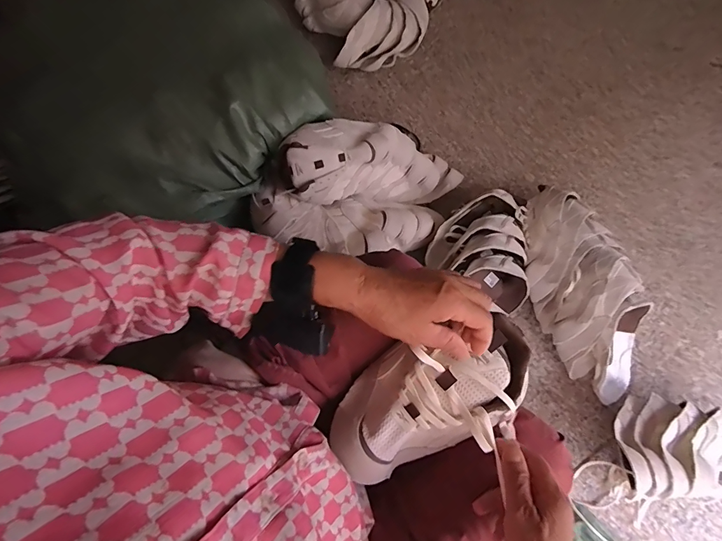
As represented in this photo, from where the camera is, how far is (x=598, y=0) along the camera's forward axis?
115.3 centimetres

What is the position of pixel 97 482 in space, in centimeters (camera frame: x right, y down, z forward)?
(-13.7, 11.0, 20.2)

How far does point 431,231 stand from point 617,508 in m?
0.66

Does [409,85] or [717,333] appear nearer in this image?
[717,333]

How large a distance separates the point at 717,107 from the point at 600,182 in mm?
426

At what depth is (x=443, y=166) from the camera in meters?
0.95

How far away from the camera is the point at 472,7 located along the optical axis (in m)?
1.16

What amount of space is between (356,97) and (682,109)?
87.5 centimetres

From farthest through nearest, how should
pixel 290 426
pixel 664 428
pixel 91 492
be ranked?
1. pixel 664 428
2. pixel 290 426
3. pixel 91 492

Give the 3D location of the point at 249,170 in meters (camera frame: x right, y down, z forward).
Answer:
(-0.210, -0.188, 0.732)

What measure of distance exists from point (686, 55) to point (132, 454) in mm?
1544

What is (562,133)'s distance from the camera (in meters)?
1.01

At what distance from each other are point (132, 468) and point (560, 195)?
847 millimetres

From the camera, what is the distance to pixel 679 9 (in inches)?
44.69

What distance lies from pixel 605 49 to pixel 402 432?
1.26 meters

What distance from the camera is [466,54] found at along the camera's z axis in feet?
3.62

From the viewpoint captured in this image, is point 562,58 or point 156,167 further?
point 562,58

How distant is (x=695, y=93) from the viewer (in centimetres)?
105.8

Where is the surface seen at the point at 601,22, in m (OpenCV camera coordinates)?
(0.704, -0.724, 1.138)

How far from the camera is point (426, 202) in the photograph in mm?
930

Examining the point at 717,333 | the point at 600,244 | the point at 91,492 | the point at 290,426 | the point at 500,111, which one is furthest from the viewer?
the point at 500,111

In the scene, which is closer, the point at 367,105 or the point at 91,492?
the point at 91,492

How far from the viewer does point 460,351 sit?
36.0cm
